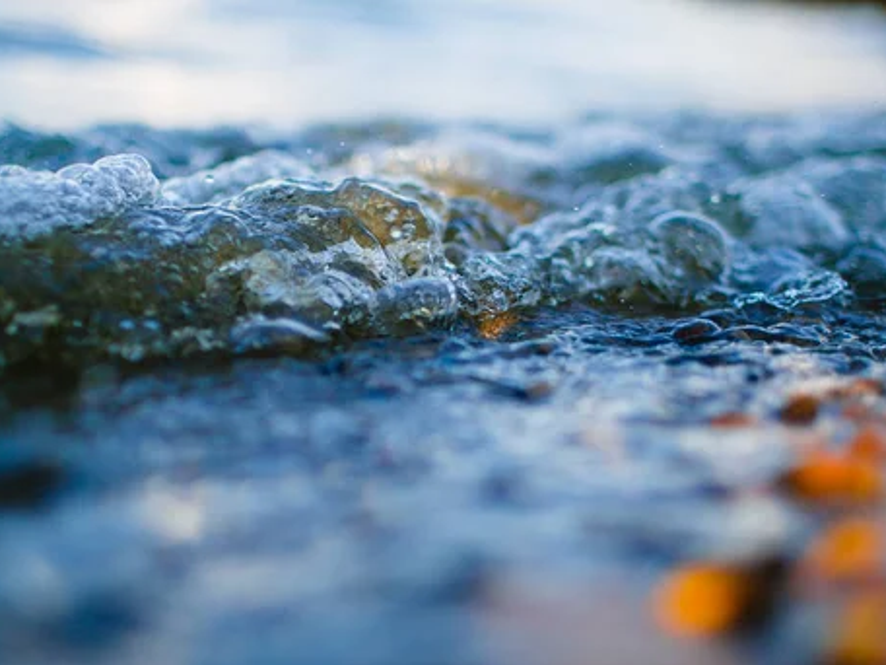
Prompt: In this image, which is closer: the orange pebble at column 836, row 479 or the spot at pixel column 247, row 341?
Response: The orange pebble at column 836, row 479

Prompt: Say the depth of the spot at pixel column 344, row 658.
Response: 15.3 cm

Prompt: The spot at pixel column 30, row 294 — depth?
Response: 26.2 cm

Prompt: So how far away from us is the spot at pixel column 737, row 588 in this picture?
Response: 16.6 cm

